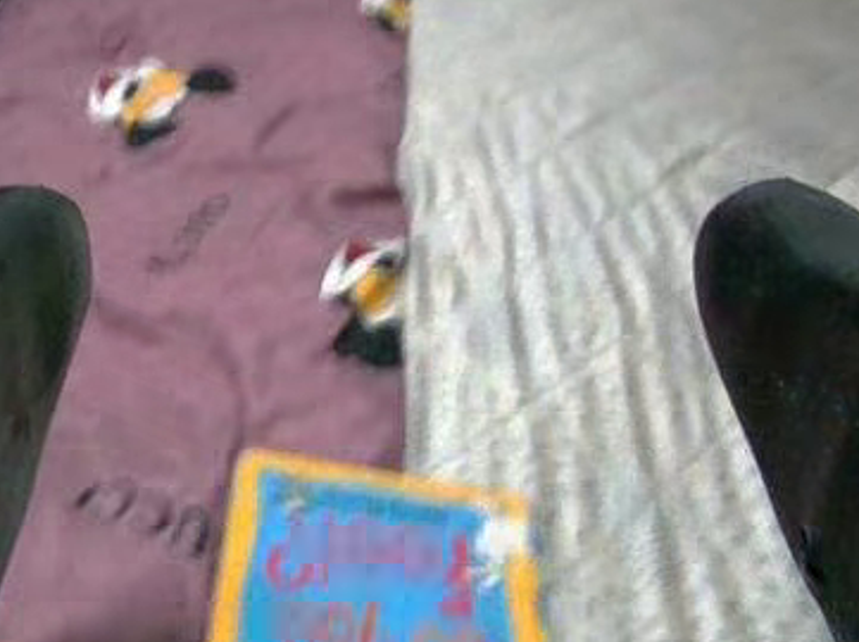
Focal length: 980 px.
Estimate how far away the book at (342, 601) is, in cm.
47.0
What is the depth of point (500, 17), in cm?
106.6
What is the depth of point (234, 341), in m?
0.600
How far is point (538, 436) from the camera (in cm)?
57.2
